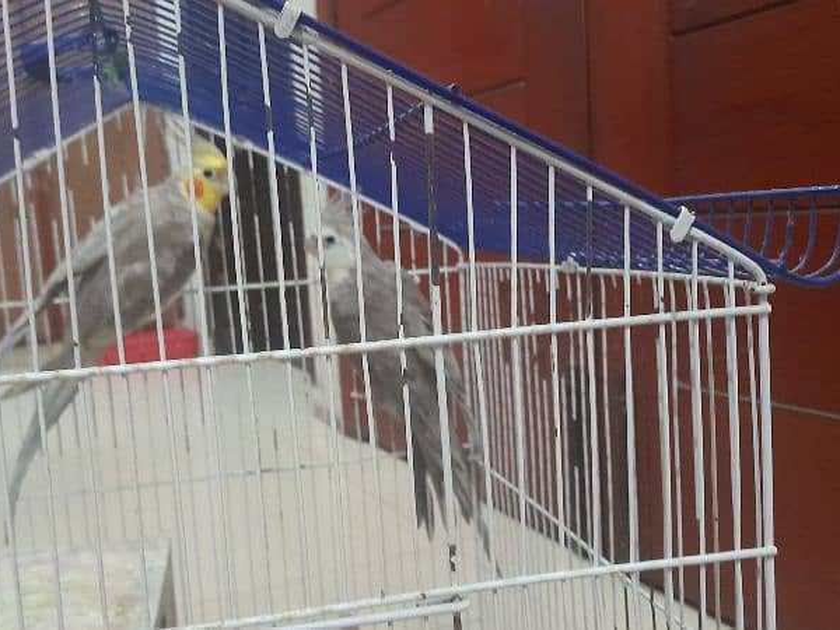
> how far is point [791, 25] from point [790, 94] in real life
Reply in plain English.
Best guess: 28 mm.
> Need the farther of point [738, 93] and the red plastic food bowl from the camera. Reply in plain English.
the red plastic food bowl
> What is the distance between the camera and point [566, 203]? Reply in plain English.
Somewhere near 421 mm.
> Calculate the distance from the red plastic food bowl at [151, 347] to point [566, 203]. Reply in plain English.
They're about 611 mm apart.
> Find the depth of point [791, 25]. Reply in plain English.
Looks like 470 mm.
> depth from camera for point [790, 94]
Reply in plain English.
476 mm, roughly.
